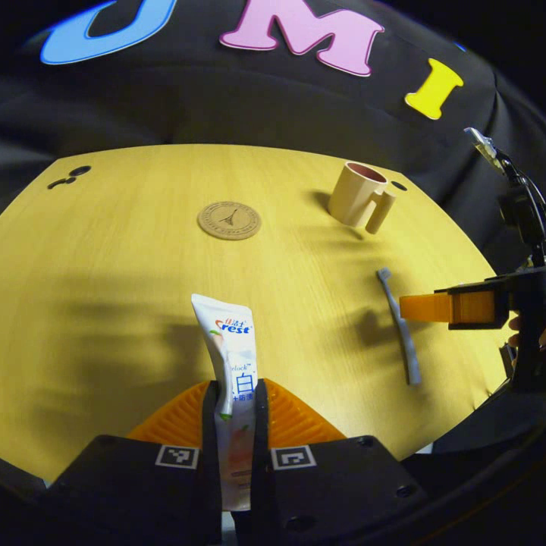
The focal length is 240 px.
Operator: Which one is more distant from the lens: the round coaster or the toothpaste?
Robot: round coaster
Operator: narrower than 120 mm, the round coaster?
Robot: Yep.
